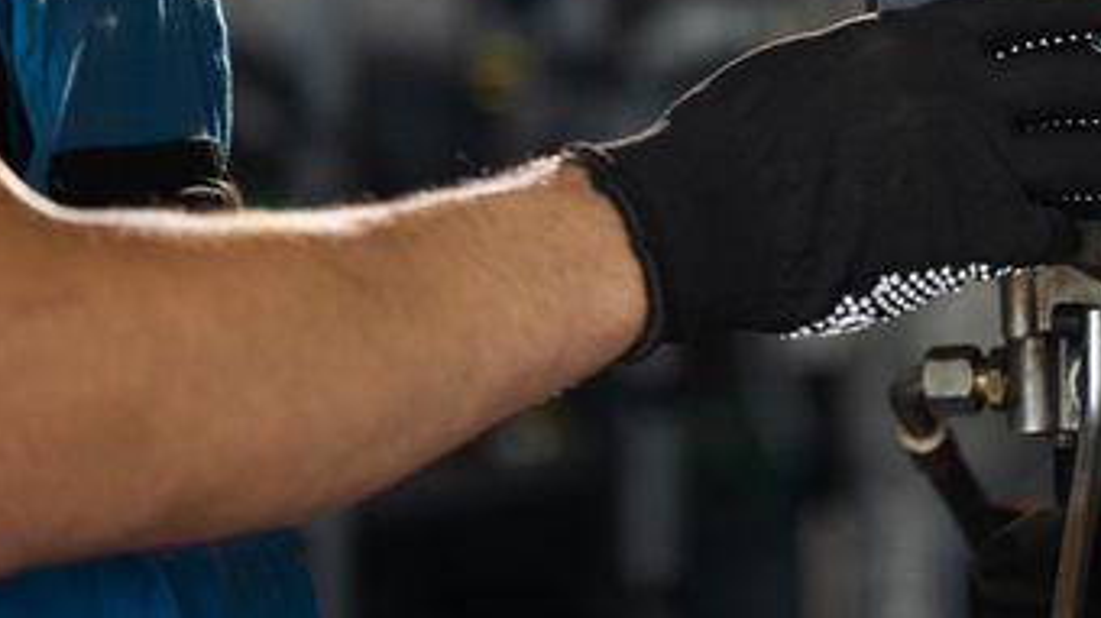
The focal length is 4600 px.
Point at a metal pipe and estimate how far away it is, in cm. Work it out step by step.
Position in the image: (940, 461)
Opposite edges: (895, 380), (986, 538)
Size in the image = sqrt((986 - 895)^2 + (538 - 380)^2) = 182 px
True size: about 6.9 cm
Depth = focal length * true size / size in the image = 4600 * 6.9 / 182 = 174.4 cm
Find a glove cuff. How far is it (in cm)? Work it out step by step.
Position in the image: (636, 244)
Opposite edges: (590, 143), (662, 344)
Size in the image = sqrt((662 - 590)^2 + (344 - 143)^2) = 214 px
True size: about 7.4 cm
Depth = focal length * true size / size in the image = 4600 * 7.4 / 214 = 159.1 cm
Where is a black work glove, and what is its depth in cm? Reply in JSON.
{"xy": [888, 156], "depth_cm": 158.9}
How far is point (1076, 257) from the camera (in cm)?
163.6
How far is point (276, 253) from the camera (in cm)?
157.4
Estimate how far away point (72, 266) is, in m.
1.55
